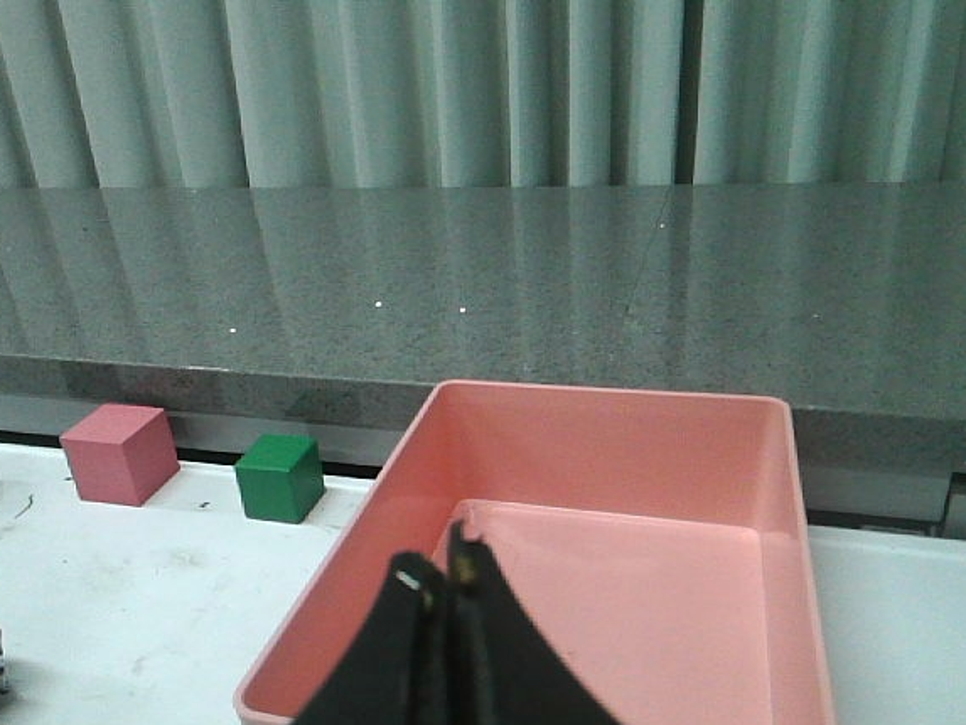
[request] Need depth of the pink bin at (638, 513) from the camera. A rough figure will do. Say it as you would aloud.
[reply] twenty-four inches
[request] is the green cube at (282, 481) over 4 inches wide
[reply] nope
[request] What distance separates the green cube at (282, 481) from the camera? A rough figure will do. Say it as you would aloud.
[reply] twenty-five inches
